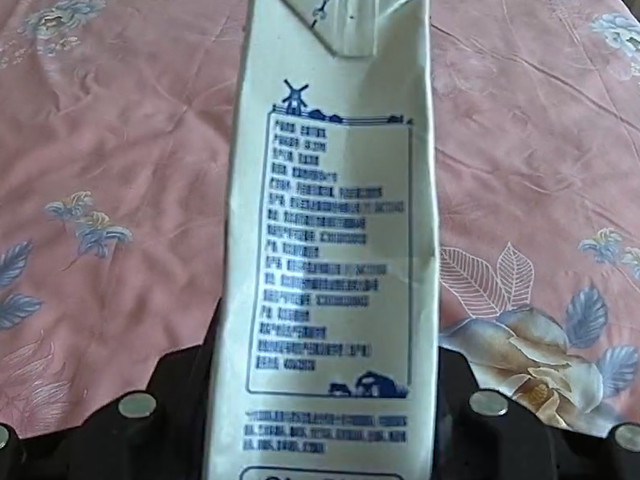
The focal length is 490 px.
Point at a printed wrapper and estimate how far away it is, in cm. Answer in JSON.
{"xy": [322, 408], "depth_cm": 7.2}
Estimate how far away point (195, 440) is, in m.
0.073
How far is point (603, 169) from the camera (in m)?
0.564
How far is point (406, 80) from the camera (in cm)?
8.9
